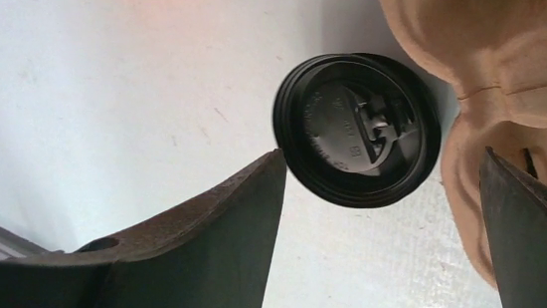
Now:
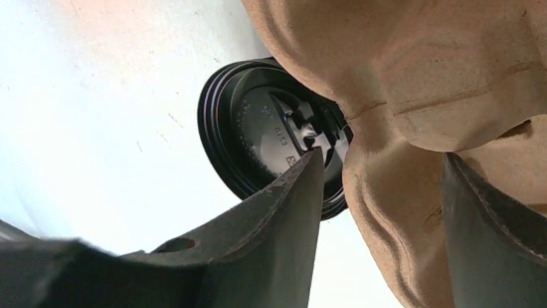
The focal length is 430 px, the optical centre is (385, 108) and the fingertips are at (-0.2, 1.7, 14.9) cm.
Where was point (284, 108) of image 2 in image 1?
[358, 100]
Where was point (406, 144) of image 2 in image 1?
[504, 122]
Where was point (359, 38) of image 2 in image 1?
[465, 34]
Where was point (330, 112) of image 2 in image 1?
[405, 104]
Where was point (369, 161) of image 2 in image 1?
[471, 137]
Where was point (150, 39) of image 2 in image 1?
[210, 35]
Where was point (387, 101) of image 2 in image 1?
[496, 84]
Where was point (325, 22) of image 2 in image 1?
[441, 17]
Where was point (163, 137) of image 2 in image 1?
[204, 131]
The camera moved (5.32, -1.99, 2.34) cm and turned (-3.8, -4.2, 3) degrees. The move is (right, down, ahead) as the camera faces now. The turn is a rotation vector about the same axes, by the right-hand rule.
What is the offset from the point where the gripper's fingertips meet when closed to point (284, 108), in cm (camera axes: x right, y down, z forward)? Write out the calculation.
Match in image 1: (358, 100)
Lens distortion: small
Without the rotation = (358, 100) rotated by (3.8, 4.2, -3) degrees = (388, 72)
Disparity in x = 388 - 284 = 104 px
Pixels from centre = 388 - 385 = 3 px
Depth = (focal length × move right - pixels from centre × move ahead) / disparity = (430 × 5.32 - 3 × 2.34) / 104 = (2287.6 - 7.02) / 104 = 2280.58 / 104 = 21.9 cm
Right of the camera = (x - centre x) × depth / focal length = (284 - 385) × 21.9 / 430 = -5.1 cm
Down from the camera = (y - centre y) × depth / focal length = (108 - 108) × 21.9 / 430 = 0.0 cm
Offset = (right, down, depth) - fingertips = (-5.1, 0.0, 21.9) - (-0.2, 1.7, 14.9) = (-4.9, -1.7, 7.0) cm
Is that point where the fingertips would close? no
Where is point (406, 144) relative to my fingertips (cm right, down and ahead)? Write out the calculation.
Match in image 1: (504, 122)
Lens distortion: small
Without the rotation = (504, 122) rotated by (3.8, 4.2, -3) degrees = (539, 86)
Disparity in x = 539 - 406 = 133 px
Pixels from centre = 539 - 385 = 154 px
Depth = (focal length × move right - pixels from centre × move ahead) / disparity = (430 × 5.32 - 154 × 2.34) / 133 = (2287.6 - 360.36) / 133 = 1927.24 / 133 = 14.5 cm
Right of the camera = (x - centre x) × depth / focal length = (406 - 385) × 14.5 / 430 = 0.7 cm
Down from the camera = (y - centre y) × depth / focal length = (144 - 108) × 14.5 / 430 = 1.2 cm
Offset = (right, down, depth) - fingertips = (0.7, 1.2, 14.5) - (-0.2, 1.7, 14.9) = (0.9, -0.5, -0.4) cm
Is that point where the fingertips would close? yes
